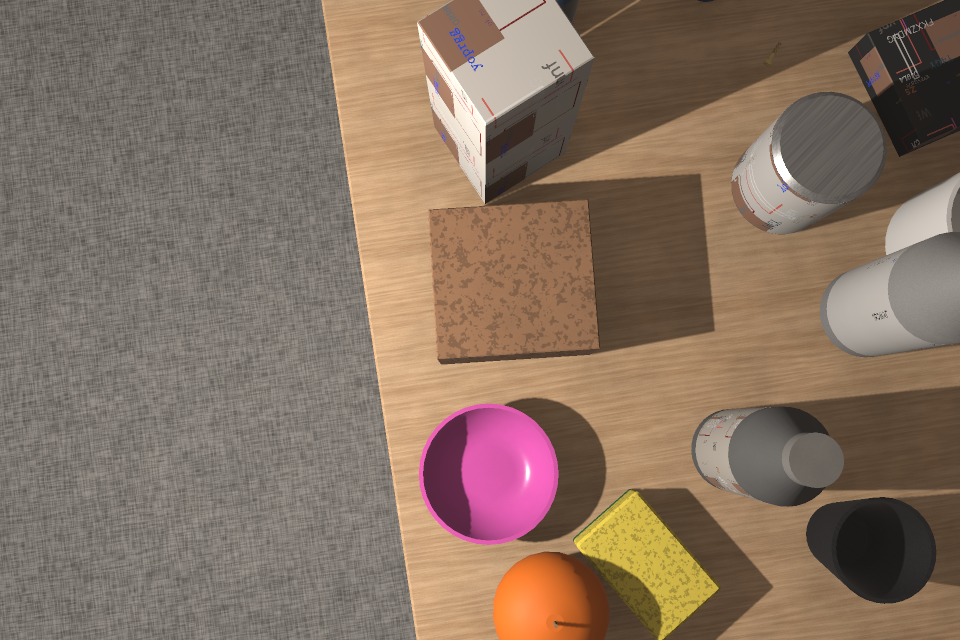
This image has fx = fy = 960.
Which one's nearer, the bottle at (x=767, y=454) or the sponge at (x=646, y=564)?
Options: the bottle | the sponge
the bottle
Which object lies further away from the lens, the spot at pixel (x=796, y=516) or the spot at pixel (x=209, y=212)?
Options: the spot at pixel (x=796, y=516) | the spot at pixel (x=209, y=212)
the spot at pixel (x=209, y=212)
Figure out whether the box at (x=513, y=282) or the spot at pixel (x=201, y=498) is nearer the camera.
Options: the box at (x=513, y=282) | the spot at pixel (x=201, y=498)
the box at (x=513, y=282)
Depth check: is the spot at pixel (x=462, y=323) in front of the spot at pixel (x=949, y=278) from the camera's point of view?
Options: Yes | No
No
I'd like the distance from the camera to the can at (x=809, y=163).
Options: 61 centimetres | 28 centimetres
61 centimetres
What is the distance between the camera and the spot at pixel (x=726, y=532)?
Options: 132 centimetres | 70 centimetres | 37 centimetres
70 centimetres
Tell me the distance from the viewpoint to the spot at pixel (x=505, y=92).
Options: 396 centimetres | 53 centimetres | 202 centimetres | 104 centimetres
53 centimetres
